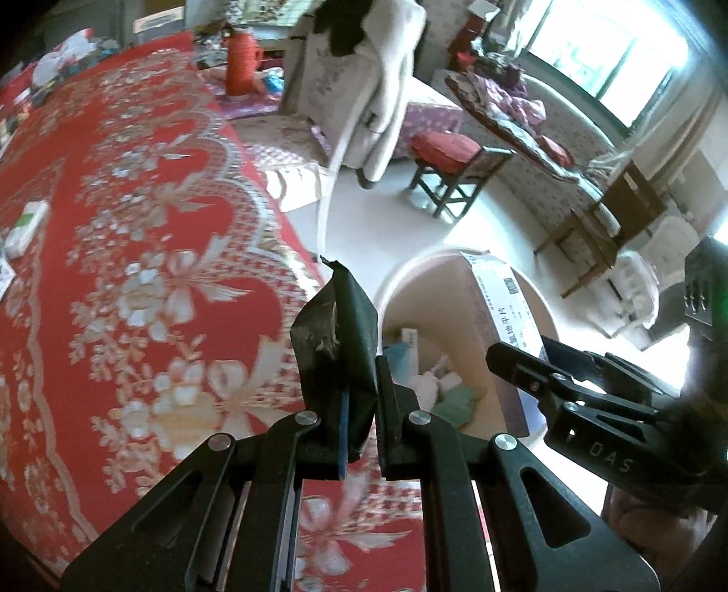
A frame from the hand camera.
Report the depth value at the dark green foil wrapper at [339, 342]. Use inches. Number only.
4

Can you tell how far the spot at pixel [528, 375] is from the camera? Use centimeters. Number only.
12

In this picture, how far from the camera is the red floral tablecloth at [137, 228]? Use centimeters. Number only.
19

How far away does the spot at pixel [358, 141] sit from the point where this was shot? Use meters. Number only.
0.66

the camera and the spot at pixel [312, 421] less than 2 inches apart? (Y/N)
N

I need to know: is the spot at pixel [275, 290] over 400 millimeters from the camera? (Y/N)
N

